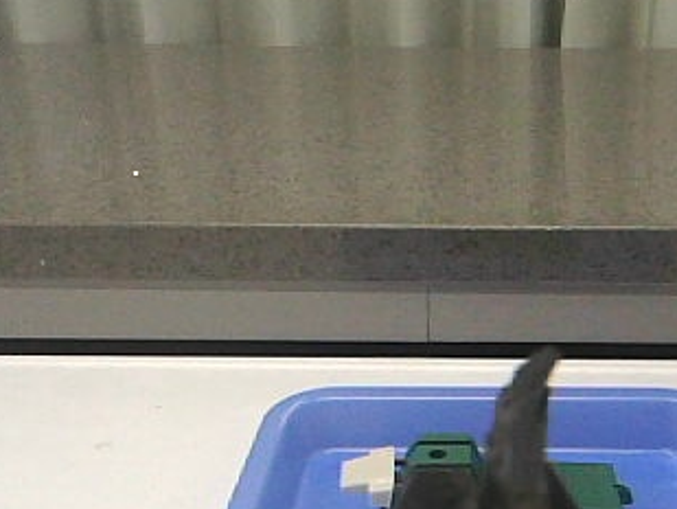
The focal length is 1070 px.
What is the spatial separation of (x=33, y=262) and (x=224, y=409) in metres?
0.17

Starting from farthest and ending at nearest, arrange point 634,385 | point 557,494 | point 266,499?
point 634,385
point 266,499
point 557,494

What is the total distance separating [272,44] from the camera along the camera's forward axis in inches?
49.42

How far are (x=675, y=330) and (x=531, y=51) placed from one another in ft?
1.87

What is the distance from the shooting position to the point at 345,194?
2.509 ft

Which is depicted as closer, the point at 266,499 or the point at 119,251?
the point at 266,499

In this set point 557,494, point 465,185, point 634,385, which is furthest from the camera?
point 465,185

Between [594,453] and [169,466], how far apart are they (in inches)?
9.52

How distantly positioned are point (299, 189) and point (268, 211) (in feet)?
0.16

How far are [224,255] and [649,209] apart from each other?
0.937 feet

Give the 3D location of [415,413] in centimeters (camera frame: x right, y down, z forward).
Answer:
(4.4, 9.1, 61.3)

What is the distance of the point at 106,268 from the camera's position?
74.1cm

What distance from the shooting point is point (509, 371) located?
700mm

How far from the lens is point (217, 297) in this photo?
29.21 inches

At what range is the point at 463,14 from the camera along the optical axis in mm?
1243

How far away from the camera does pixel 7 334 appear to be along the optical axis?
77.7 centimetres

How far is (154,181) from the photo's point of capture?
0.81 m

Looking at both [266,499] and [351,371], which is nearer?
[266,499]

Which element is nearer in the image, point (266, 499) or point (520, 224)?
point (266, 499)

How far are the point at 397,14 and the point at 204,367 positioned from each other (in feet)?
2.02

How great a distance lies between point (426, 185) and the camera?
2.536 feet

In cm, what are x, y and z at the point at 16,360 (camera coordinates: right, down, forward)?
(-21.5, 7.2, 76.2)

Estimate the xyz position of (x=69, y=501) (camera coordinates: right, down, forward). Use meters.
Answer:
(-0.143, 0.133, 0.600)
